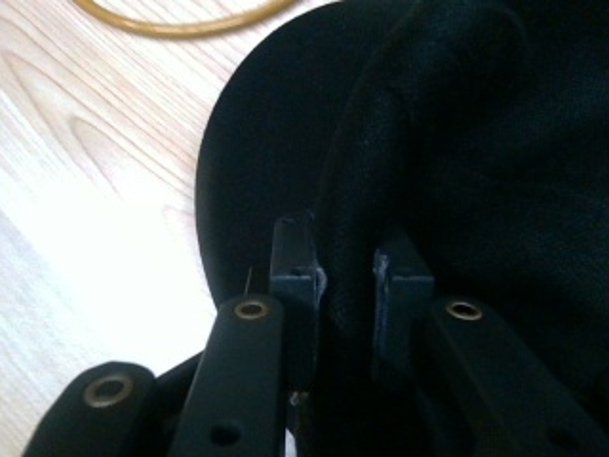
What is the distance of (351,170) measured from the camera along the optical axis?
0.289 ft

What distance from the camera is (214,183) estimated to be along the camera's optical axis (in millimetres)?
157

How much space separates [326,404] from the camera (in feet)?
0.277

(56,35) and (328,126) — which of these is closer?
(328,126)

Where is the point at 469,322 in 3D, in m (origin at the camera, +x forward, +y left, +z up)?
(0.070, -0.027, -0.016)

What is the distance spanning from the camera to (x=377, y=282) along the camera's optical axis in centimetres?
8.4

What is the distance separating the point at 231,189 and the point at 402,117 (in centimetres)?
8.2

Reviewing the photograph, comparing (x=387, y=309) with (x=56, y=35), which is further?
(x=56, y=35)

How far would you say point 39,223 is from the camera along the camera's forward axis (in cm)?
16.7

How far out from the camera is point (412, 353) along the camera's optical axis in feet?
0.264

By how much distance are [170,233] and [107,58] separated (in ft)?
0.284

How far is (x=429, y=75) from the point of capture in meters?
0.091

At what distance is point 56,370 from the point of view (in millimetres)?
154

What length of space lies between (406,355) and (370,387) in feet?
0.034

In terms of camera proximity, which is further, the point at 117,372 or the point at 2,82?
the point at 2,82

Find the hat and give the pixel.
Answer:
(558, 143)

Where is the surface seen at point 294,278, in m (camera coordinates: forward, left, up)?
(0.078, 0.002, -0.010)

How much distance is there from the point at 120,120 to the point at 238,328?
5.49 inches
